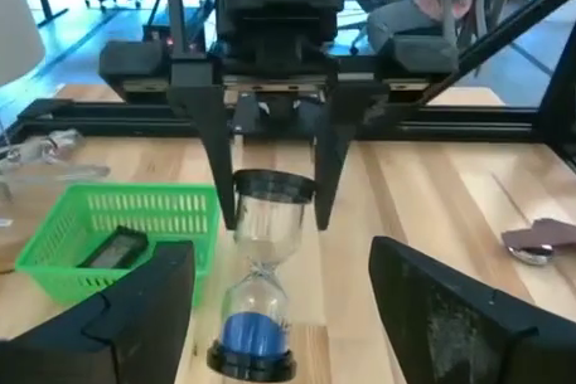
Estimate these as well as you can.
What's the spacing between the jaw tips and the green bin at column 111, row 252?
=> approximately 30 centimetres
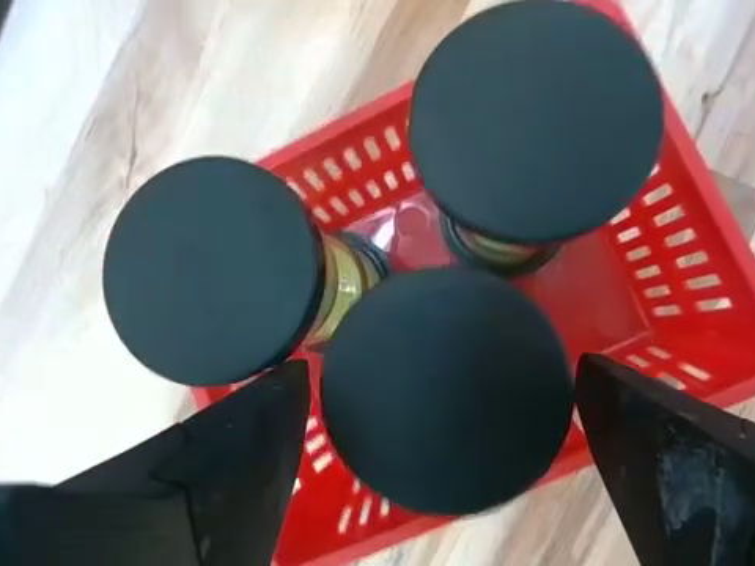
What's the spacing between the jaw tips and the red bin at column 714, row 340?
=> approximately 9 centimetres
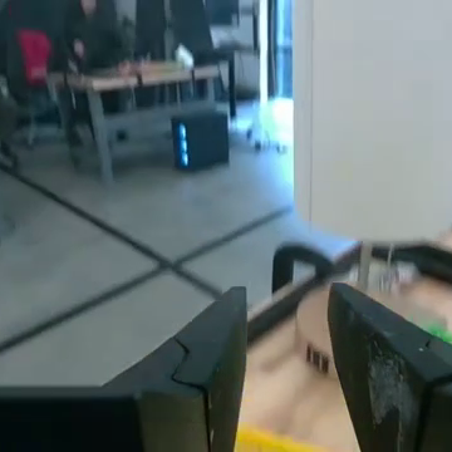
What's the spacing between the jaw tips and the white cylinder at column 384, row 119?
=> approximately 24 centimetres
